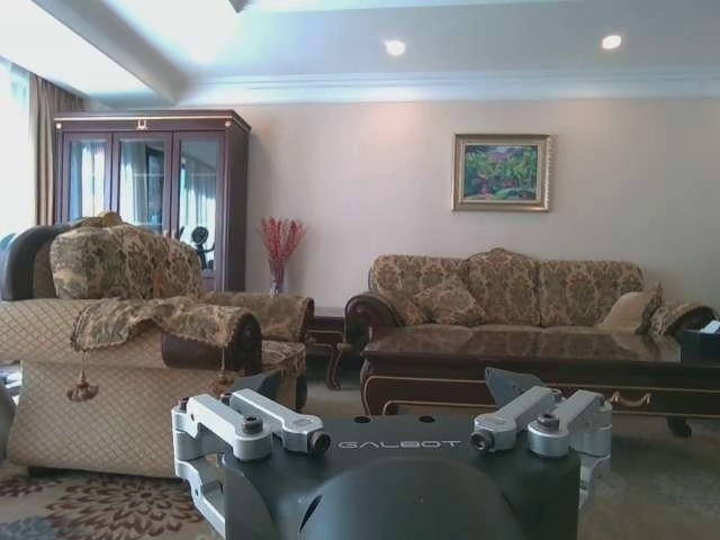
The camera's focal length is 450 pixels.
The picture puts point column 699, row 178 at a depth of 12 ft.
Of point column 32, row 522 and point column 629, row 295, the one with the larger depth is point column 629, row 295.
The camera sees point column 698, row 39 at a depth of 10 ft.
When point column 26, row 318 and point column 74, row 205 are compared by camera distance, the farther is point column 74, row 205.
